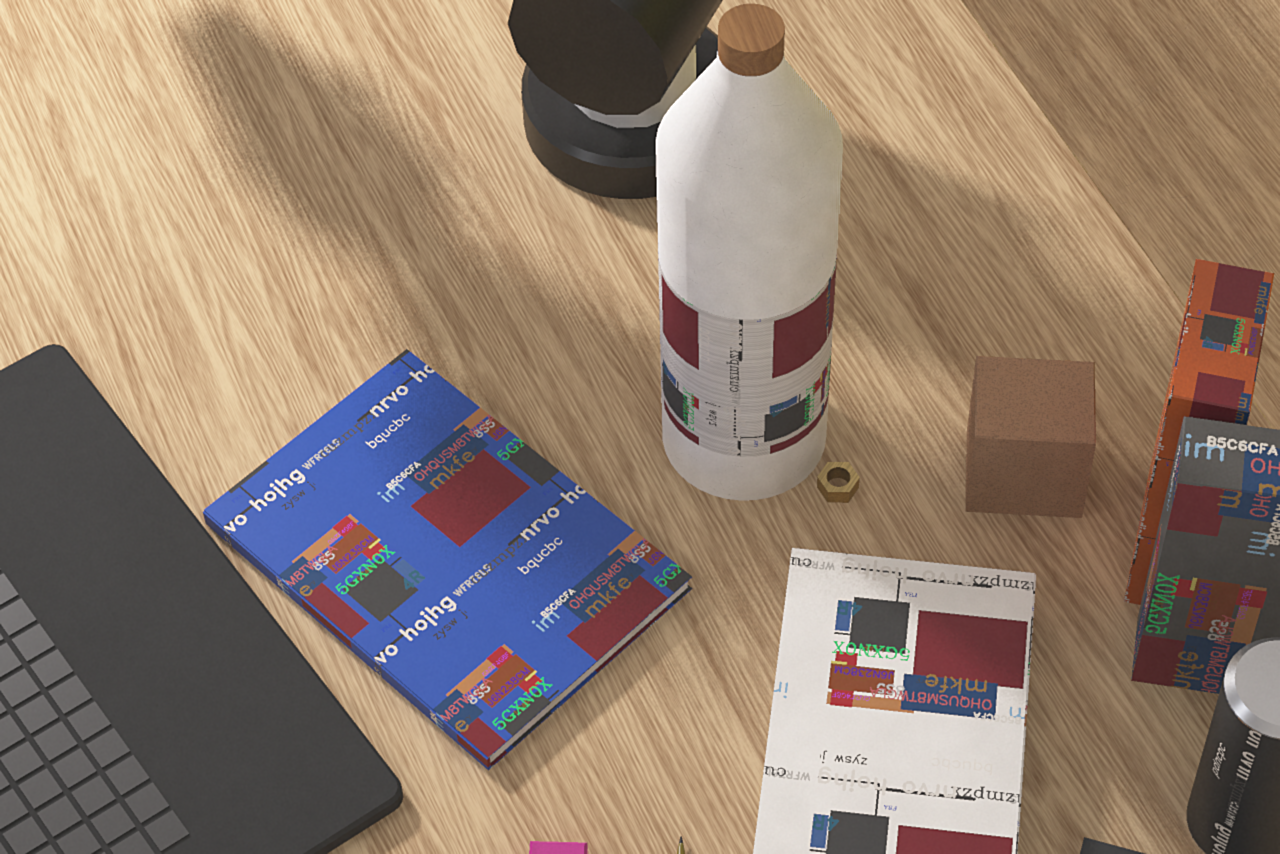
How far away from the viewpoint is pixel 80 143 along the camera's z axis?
165.9 cm

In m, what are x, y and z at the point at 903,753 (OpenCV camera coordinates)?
(0.127, 0.158, 1.377)

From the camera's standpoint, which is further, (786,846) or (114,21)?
(114,21)

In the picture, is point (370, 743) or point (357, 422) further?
point (357, 422)

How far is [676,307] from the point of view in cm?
139.8

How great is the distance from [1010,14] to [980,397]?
1254 millimetres

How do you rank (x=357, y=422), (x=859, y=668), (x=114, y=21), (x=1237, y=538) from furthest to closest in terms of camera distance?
(x=114, y=21) → (x=357, y=422) → (x=859, y=668) → (x=1237, y=538)

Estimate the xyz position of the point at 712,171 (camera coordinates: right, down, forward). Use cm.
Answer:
(3.3, -11.7, 130.9)

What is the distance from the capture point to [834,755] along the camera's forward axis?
4.519ft

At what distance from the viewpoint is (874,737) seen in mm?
1383

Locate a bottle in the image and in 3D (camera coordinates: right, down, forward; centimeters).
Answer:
(747, 266), at (5.1, -7.6, 134.4)

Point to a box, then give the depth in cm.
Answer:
[1030,436], 144.0 cm

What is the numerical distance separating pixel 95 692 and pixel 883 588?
399 millimetres

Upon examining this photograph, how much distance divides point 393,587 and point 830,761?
247 mm

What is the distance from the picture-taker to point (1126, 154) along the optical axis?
8.330ft

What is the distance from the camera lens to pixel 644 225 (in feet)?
5.297

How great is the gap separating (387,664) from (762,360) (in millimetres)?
243

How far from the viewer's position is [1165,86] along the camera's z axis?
101.80 inches

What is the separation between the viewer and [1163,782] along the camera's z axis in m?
1.400
